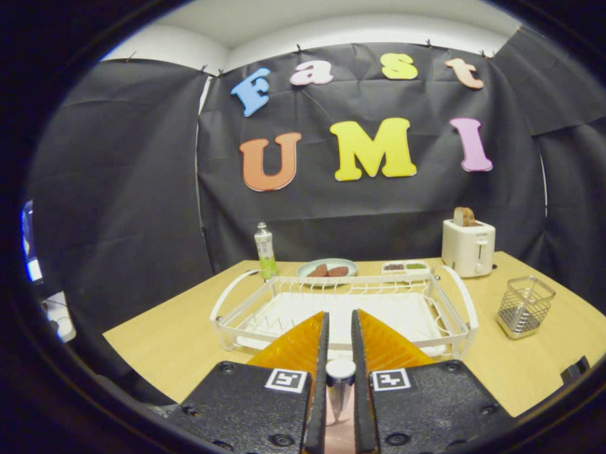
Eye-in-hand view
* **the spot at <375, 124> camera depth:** 79.6 cm
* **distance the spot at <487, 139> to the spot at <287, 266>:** 110.9 cm
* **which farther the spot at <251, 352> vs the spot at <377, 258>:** the spot at <377, 258>
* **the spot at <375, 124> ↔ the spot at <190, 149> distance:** 91.5 cm
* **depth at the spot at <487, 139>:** 61.4 cm
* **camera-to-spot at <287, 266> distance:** 81.3 cm
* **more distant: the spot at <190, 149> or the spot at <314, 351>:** the spot at <190, 149>
